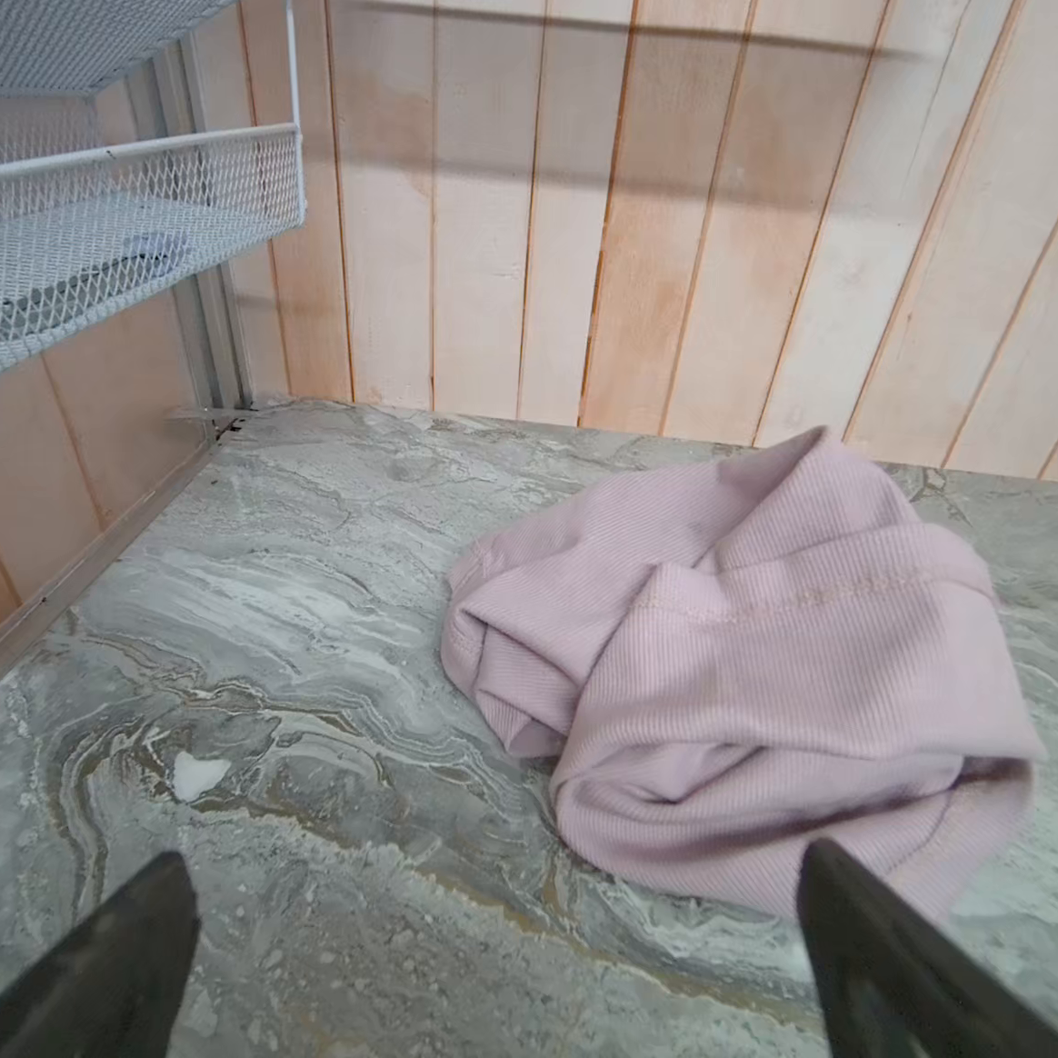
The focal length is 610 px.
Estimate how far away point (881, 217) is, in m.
0.394
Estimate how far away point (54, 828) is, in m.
0.210
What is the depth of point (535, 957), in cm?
18.7
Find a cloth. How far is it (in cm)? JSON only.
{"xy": [726, 632], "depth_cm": 21.5}
